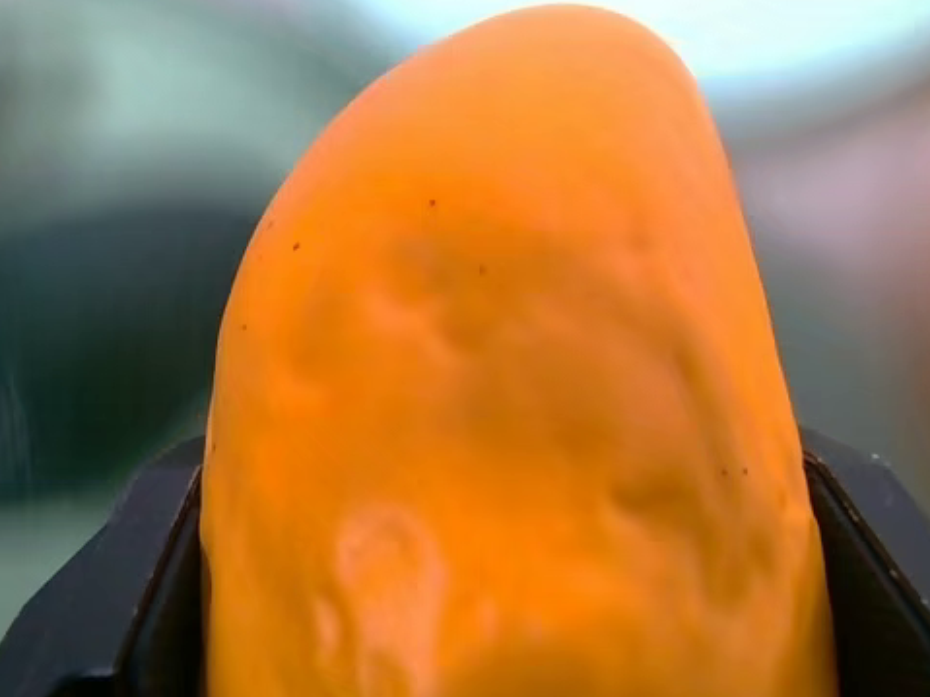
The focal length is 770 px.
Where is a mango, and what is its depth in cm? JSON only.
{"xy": [515, 463], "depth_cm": 5.8}
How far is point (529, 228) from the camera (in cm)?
6.0
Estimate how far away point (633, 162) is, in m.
0.065
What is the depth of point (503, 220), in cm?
6.1
